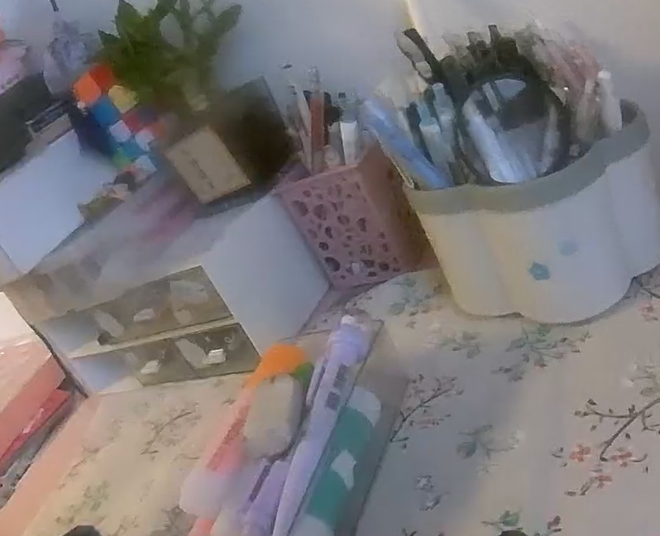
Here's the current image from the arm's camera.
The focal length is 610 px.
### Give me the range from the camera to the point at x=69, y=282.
43.8 cm

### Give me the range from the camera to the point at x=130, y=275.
43.9 cm

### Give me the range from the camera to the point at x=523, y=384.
30.5 cm

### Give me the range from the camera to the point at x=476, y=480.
26.3 cm

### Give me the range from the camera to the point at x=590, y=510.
22.1 cm

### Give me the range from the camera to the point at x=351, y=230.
46.0 cm

